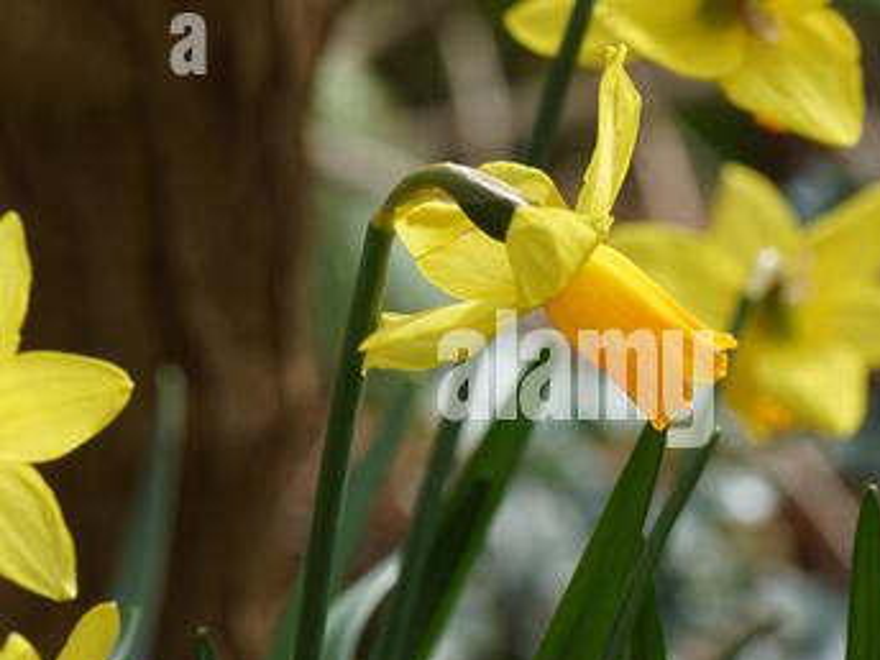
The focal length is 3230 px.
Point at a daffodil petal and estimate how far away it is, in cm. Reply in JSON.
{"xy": [612, 141], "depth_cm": 44.3}
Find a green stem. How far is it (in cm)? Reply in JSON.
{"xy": [331, 489], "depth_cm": 47.3}
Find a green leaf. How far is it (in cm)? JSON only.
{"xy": [346, 548], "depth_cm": 61.8}
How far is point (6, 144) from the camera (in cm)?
76.6
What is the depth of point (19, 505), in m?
0.456
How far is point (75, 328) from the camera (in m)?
0.791
